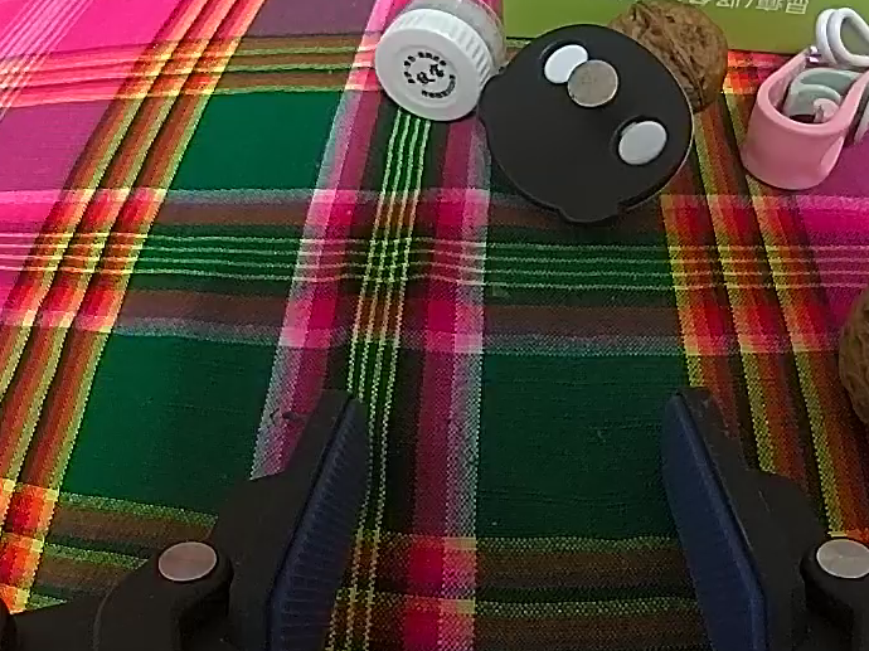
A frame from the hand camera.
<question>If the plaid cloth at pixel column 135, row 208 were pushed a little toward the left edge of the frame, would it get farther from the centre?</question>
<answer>yes</answer>
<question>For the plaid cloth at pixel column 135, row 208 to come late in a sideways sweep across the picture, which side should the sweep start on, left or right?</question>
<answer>right</answer>
